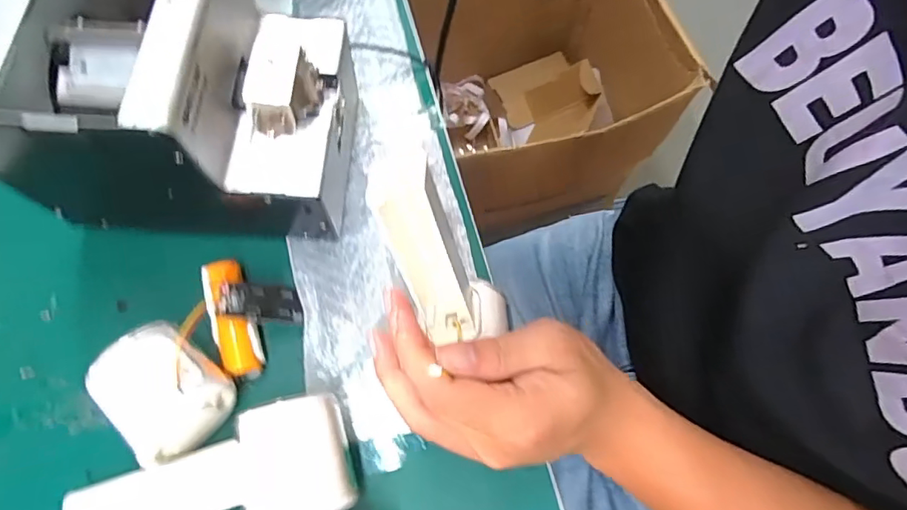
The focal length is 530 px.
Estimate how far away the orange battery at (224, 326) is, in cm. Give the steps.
Edge pixels: (216, 261), (248, 378)
Physical span ≈ 7.7 cm
Span in the image = √((248 − 216)² + (378 − 261)²) = 121 px
Distance from the camera = focal length × physical span / span in the image = 530 × 7.7 / 121 = 33.7 cm
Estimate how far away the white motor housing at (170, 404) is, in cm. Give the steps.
Edge pixels: (122, 336), (201, 446)
Physical span ≈ 7.9 cm
Span in the image = √((201 − 122)² + (446 − 336)²) = 135 px
Distance from the camera = focal length × physical span / span in the image = 530 × 7.9 / 135 = 31.0 cm
